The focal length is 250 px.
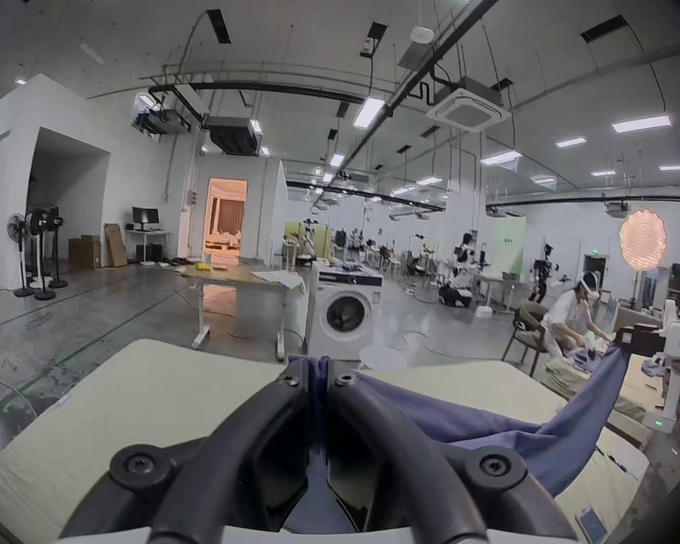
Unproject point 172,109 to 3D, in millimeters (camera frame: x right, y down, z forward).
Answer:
(-3739, -3661, 3920)

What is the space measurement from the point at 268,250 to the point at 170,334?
4911 mm

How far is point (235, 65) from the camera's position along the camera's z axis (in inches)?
173.49

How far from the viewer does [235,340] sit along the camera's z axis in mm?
2308

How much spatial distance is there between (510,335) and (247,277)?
391.8 cm

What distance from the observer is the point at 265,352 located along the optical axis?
217.0 centimetres

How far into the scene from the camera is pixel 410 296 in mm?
5545

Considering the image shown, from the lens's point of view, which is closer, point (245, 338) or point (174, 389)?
point (174, 389)

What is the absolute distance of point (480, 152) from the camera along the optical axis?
6.644 meters

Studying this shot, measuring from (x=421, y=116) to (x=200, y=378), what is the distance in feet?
28.170

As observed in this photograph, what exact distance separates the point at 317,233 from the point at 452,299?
4875mm

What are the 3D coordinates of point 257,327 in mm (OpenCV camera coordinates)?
(-948, 659, 2751)

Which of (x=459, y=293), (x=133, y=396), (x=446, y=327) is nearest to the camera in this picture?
(x=133, y=396)

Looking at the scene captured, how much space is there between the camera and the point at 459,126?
3460 mm

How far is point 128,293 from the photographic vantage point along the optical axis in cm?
269.0

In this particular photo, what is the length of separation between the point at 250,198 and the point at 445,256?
6007 millimetres

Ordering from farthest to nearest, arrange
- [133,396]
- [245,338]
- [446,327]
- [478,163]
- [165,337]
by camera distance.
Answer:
[478,163] > [446,327] > [245,338] > [165,337] > [133,396]

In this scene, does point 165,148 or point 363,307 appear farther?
point 165,148

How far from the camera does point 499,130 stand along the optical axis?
6.249 metres

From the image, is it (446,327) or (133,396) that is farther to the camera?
(446,327)

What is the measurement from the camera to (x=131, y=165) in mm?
3846

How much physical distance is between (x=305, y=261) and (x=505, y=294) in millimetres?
5808

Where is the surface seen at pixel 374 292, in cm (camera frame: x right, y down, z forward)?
(30.6, 18.8, 221.8)
